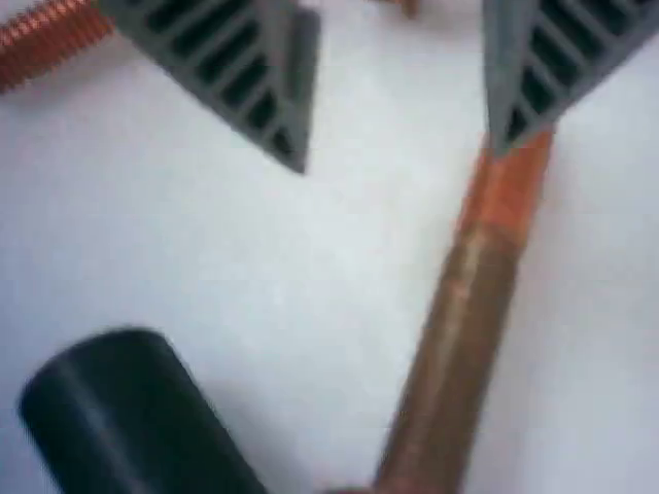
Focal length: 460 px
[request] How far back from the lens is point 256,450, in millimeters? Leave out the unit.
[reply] 220
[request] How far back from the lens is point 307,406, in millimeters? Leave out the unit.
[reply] 206
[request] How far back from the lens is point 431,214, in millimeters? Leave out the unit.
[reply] 163
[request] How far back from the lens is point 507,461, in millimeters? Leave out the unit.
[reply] 226
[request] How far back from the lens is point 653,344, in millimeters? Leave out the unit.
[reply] 193
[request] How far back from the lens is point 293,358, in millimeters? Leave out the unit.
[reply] 193
